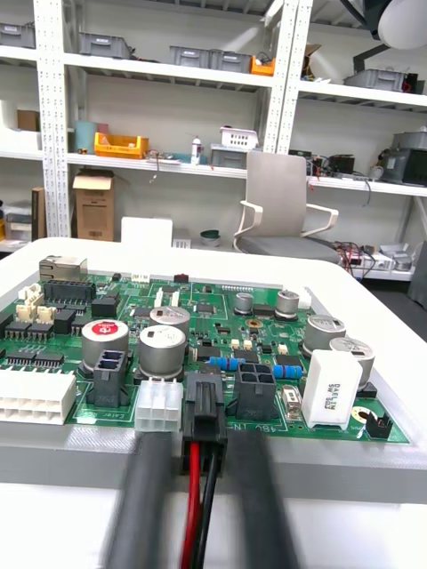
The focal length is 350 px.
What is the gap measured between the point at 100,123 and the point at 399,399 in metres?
2.995

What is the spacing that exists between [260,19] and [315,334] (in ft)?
10.178

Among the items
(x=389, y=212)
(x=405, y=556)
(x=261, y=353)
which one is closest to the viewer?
(x=261, y=353)

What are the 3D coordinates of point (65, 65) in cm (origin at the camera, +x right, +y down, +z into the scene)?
(-89.0, -134.0, 211.9)

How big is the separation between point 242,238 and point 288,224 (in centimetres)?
33.6

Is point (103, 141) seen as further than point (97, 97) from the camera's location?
No

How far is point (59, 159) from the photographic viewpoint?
88.90 inches

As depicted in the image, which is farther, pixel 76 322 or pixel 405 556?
pixel 405 556

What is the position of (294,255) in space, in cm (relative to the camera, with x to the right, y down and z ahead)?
(44.4, -14.7, 185.9)

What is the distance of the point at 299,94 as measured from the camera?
2.451 m

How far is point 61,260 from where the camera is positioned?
0.226 m

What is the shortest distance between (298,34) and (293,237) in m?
1.281

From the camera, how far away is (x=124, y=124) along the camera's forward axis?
271.0 centimetres

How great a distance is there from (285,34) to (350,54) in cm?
79.6

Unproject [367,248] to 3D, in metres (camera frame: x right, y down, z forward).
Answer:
(1.329, -0.294, 2.939)

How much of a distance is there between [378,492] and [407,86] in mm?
3014

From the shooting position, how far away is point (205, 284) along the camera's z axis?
0.825 ft

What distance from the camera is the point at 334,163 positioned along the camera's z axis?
9.149ft

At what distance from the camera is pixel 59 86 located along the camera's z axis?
83.93 inches

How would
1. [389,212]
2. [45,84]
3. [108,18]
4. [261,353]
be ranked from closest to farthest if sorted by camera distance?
[261,353]
[45,84]
[108,18]
[389,212]

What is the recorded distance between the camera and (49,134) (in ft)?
7.279

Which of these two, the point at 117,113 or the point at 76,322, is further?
the point at 117,113

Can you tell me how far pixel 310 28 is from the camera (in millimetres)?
2569
